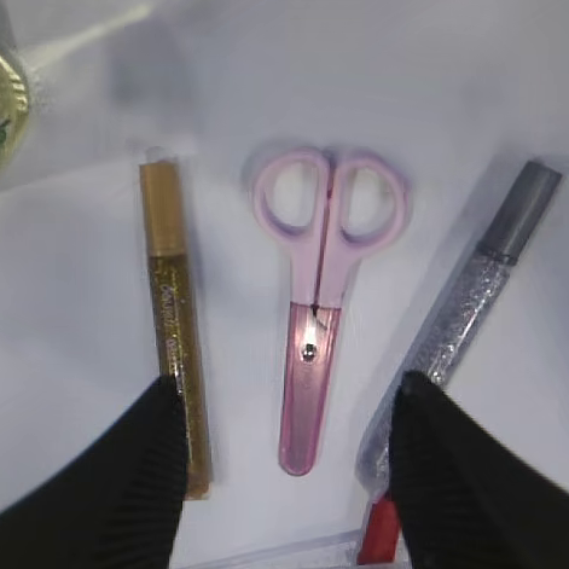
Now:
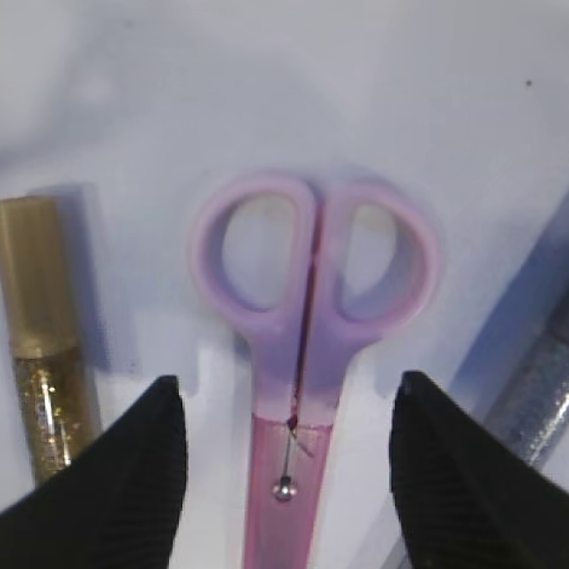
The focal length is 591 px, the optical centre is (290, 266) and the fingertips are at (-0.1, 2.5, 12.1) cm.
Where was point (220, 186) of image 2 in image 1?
[271, 156]
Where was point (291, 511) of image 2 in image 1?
[313, 367]
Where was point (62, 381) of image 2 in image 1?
[175, 272]
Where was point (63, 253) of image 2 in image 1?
[178, 196]
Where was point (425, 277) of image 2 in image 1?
[398, 216]
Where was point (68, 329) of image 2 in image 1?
[180, 242]
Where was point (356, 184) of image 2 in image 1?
[355, 155]
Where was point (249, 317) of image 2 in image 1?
[288, 238]
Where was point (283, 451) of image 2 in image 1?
[308, 326]
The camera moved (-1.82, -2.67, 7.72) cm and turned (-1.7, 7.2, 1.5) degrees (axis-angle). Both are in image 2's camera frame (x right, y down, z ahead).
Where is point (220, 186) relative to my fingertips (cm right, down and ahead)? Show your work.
In image 1: (271, 156)
Lens distortion: small
Without the rotation = (271, 156) rotated by (1.7, -7.2, -1.5) degrees = (192, 138)
Disparity in y = 138 − 186 = -48 px
Pixels from centre = 138 − 266 = -128 px
Depth = (focal length × move down − pixels from centre × move ahead) / disparity = (591 × (-2.67) − (-128) × 7.72) / (-48) = (-1577.97 − (-988.16)) / (-48) = -589.81 / (-48) = 12.3 cm
Right of the camera = (x − centre x) × depth / focal length = (220 − 290) × 12.3 / 591 = -1.5 cm
Down from the camera = (y − centre y) × depth / focal length = (186 − 266) × 12.3 / 591 = -1.7 cm
Offset = (right, down, depth) − fingertips = (-1.5, -1.7, 12.3) − (-0.1, 2.5, 12.1) = (-1.4, -4.2, 0.2) cm
Is that point where the fingertips would close? no
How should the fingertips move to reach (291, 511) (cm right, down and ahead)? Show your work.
In image 1: (313, 367)
Lens distortion: small
Without the rotation = (313, 367) rotated by (1.7, -7.2, -1.5) degrees = (241, 350)
Disparity in y = 350 − 511 = -161 px
Pixels from centre = 350 − 266 = 84 px
Depth = (focal length × move down − pixels from centre × move ahead) / disparity = (591 × (-2.67) − 84 × 7.72) / (-161) = (-1577.97 − 648.48) / (-161) = -2226.45 / (-161) = 13.8 cm
Right of the camera = (x − centre x) × depth / focal length = (291 − 290) × 13.8 / 591 = 0.0 cm
Down from the camera = (y − centre y) × depth / focal length = (511 − 266) × 13.8 / 591 = 5.7 cm
Offset = (right, down, depth) − fingertips = (0.0, 5.7, 13.8) − (-0.1, 2.5, 12.1) = (0.1, 3.2, 1.7) cm
Is that point where the fingertips would close? no
